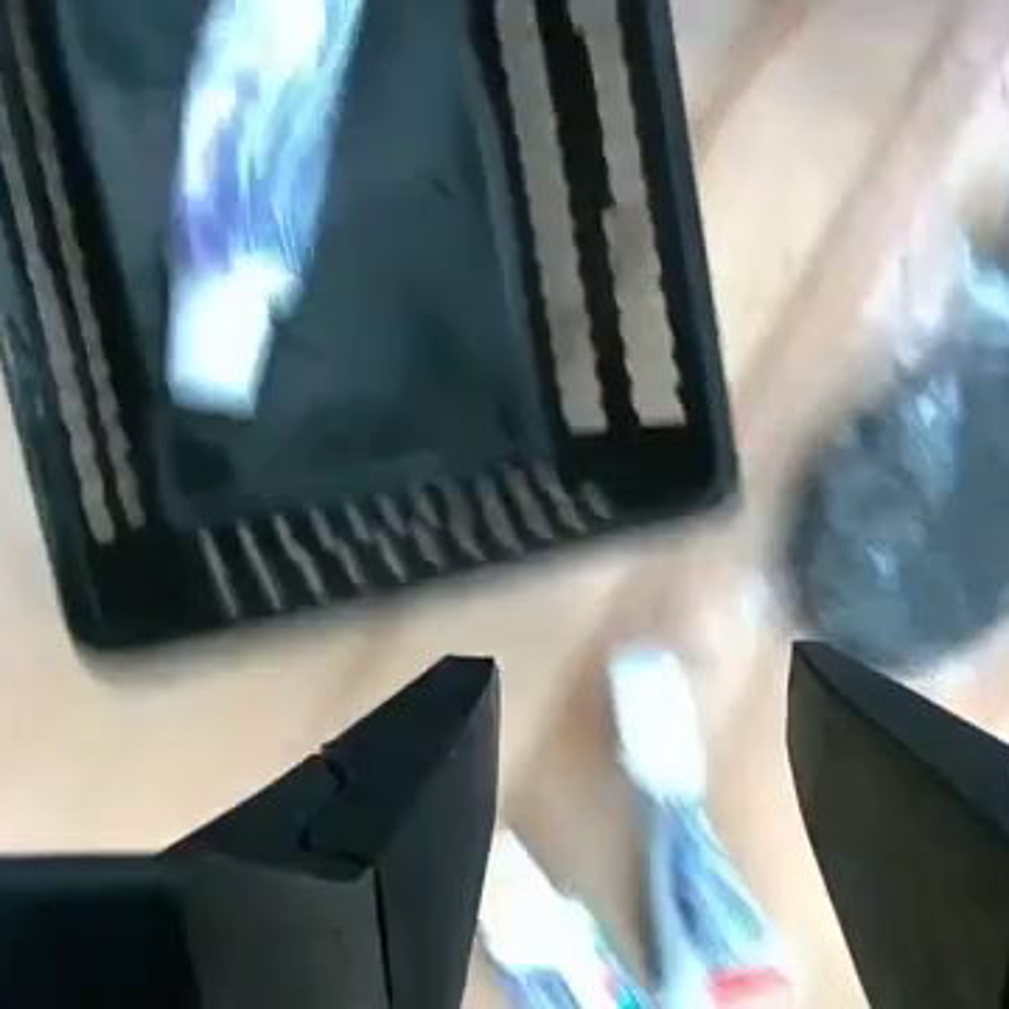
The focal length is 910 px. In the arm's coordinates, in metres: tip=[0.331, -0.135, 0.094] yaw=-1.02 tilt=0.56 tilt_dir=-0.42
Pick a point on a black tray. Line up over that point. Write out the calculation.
Black tray: pixel (298, 561)
Spot straight below the gripper: (457, 606)
Gap right in the image: about -0.024 m
Gap up in the image: about 0.008 m
Image right, in the arm's axes = (cos(yaw), sin(yaw)) = (cos(-1.02), sin(-1.02)) = (0.523, -0.852)
Image up, in the arm's axes = (-sin(yaw), cos(yaw)) = (0.852, 0.523)
Move = gap right * image right + gap up * image up = -0.024 * (0.523, -0.852) + 0.008 * (0.852, 0.523) = (-0.006, 0.025) m
Goal = tip + move = (0.331, -0.135) + (-0.006, 0.025) = (0.325, -0.110) m
Distance to move = sqrt((-0.006)^2 + 0.025^2) = 0.026 m
Lined up already (within 0.02 m)? 0.026 >= 0.02, so no
